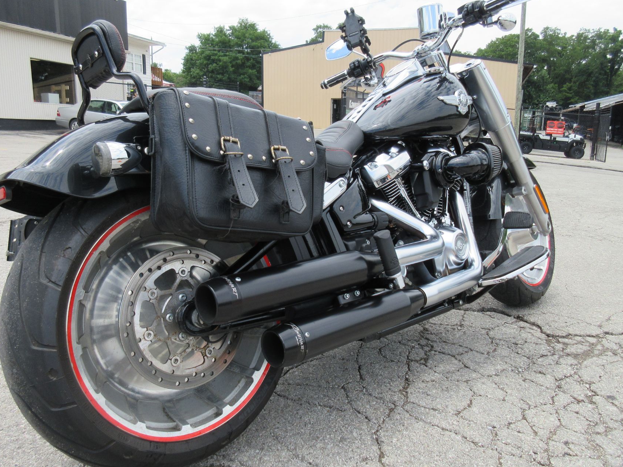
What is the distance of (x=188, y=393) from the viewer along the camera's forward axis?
1544 mm

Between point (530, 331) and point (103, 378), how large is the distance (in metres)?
2.29

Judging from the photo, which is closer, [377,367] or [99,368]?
[99,368]

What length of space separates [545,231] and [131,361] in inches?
98.8

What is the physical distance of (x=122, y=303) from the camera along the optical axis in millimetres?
1403

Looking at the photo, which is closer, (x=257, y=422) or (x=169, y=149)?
(x=169, y=149)

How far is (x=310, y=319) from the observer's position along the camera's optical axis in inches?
60.0

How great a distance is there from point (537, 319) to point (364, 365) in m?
1.27

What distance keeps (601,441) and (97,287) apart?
181 cm

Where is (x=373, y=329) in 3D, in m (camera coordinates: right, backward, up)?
(0.21, -1.63, -0.33)

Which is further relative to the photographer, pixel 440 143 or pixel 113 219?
pixel 440 143

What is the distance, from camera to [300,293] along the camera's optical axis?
4.84ft

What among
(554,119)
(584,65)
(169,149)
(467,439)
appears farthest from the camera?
(584,65)

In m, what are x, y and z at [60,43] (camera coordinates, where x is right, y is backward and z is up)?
(-10.16, -18.81, 7.72)

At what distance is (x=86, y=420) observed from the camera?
123cm

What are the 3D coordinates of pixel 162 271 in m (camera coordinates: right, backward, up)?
(-0.47, -1.48, -0.12)

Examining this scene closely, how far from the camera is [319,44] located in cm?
2371

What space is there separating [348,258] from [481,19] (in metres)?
1.48

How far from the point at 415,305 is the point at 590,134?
22.6 metres

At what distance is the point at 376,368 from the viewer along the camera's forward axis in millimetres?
2223

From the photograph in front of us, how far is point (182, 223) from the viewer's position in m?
1.24

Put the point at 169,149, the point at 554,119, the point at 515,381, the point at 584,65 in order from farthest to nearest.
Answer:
the point at 584,65, the point at 554,119, the point at 515,381, the point at 169,149

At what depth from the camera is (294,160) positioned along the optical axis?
4.78 feet
